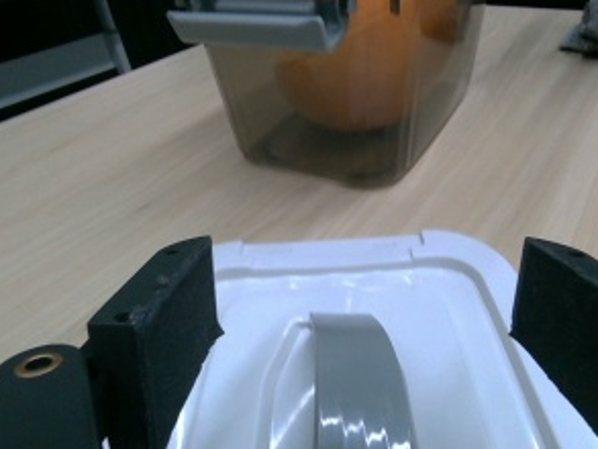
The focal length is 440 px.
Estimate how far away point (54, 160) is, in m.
0.353
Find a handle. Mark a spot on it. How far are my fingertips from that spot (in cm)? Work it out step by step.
Where the fingertips would meet: at (364, 264), depth ≈ 11.4 cm
Handle: at (358, 396), depth ≈ 11.7 cm
Ahead = object depth − fingertip depth = 11.7 − 11.4 = 0.3 cm
Right of the fingertips ≈ -0.1 cm
Down from the fingertips ≈ 3.5 cm
Straight-line distance = √(ahead² + right² + down²) = √(0.3² + (-0.1)² + 3.5²) = 3.5 cm
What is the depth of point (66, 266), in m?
0.247
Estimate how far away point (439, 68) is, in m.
0.279
